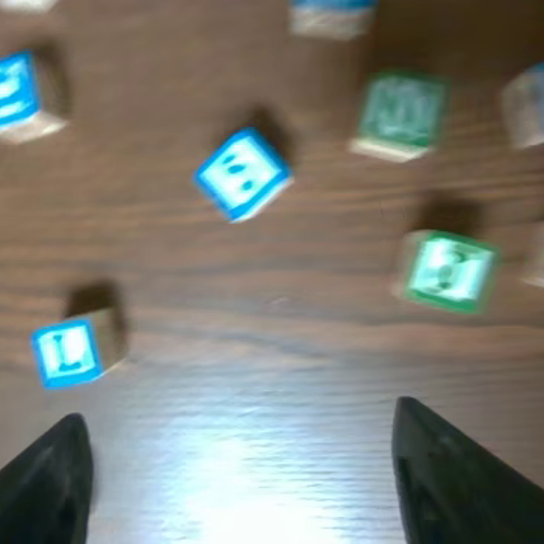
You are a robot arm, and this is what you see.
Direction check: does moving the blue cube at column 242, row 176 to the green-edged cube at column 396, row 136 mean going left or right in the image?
Right.

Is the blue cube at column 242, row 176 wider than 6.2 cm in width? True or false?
False.

